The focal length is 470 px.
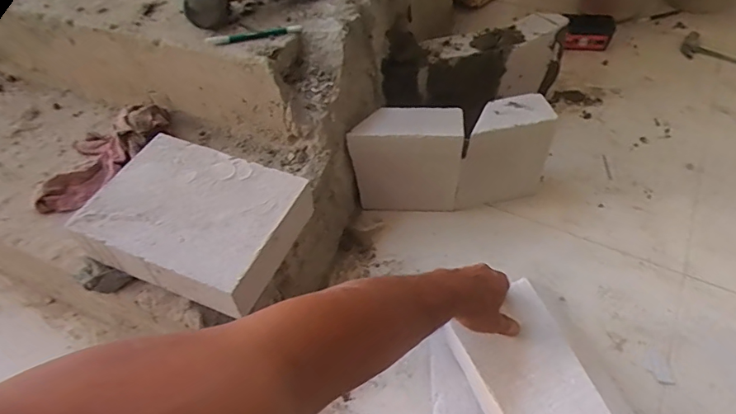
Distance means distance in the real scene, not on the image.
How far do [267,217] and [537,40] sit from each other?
0.665m

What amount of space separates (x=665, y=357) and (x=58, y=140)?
1108mm

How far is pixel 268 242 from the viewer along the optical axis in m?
0.607

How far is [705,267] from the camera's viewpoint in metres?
0.811

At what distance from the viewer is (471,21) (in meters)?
1.363

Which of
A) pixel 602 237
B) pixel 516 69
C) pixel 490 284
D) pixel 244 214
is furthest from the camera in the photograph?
pixel 516 69

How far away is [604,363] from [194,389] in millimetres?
656

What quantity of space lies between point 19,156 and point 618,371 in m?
1.077

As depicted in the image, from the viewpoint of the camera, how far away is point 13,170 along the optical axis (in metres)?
0.830

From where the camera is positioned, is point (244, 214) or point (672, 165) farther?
point (672, 165)

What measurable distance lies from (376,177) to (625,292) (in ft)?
1.544

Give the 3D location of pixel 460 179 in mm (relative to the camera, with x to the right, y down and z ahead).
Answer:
(168, -51, 860)

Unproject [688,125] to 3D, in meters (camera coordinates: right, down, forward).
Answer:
(0.699, -0.177, 1.025)

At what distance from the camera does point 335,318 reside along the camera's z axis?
0.328 m

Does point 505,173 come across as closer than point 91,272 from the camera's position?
No

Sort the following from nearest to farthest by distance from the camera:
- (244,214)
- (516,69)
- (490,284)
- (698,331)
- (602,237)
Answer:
(490,284) → (244,214) → (698,331) → (602,237) → (516,69)

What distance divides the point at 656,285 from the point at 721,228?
0.621ft

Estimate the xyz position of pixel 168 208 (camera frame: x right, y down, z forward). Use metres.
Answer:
(-0.270, 0.002, 0.636)

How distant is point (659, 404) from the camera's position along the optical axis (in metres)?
0.672

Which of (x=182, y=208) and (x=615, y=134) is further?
(x=615, y=134)

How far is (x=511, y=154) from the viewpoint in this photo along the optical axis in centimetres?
82.9

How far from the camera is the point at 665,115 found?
1056mm

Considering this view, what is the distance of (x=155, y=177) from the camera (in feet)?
2.200
